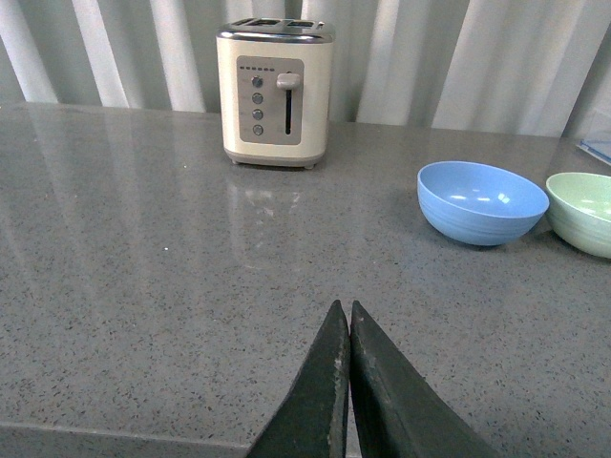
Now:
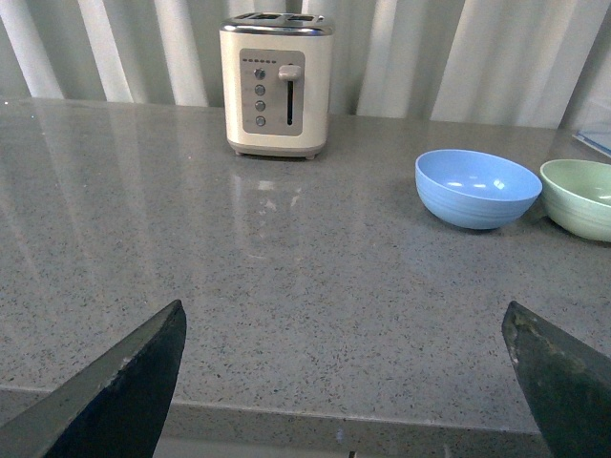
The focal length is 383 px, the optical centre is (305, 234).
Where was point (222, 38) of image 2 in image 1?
[219, 45]
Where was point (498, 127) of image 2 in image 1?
[500, 135]
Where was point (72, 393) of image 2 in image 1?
on the gripper
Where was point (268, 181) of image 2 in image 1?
[266, 192]
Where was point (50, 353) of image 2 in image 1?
[30, 383]
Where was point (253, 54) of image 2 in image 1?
[250, 62]
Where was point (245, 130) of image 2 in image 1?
[242, 139]
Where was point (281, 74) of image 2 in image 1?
[279, 83]
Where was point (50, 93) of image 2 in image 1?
[44, 98]
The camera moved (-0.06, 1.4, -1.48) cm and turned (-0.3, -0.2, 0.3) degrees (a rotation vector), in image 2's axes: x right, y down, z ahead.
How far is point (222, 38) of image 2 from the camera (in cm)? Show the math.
Same point in image 1: (219, 45)
Lens distortion: small
With the camera's turn undone = (219, 45) rotated by (0.3, 0.2, -0.3) degrees = (219, 43)
Disparity in y = 43 − 38 = 5 px, too small to triangulate
Depth ≈ 48.6 cm
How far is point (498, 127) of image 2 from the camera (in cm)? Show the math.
Same point in image 1: (500, 135)
Lens distortion: small
With the camera's turn undone = (500, 135) rotated by (0.3, 0.2, -0.3) degrees = (501, 132)
Disparity in y = 132 − 127 = 5 px, too small to triangulate
Depth ≈ 77.5 cm
